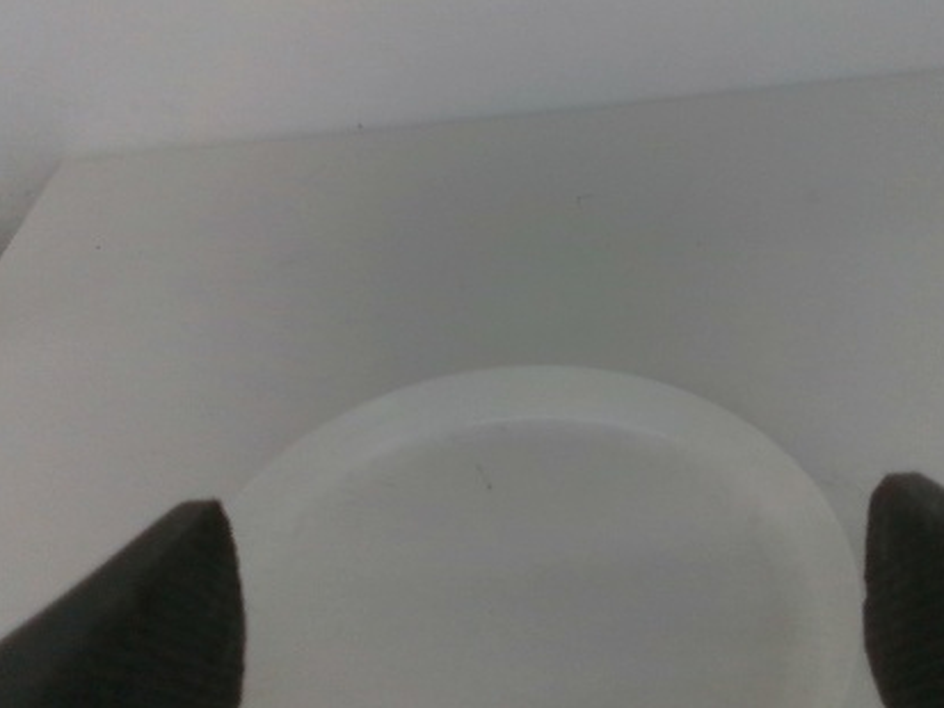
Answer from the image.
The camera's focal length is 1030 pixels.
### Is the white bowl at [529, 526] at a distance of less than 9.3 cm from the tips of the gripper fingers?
no

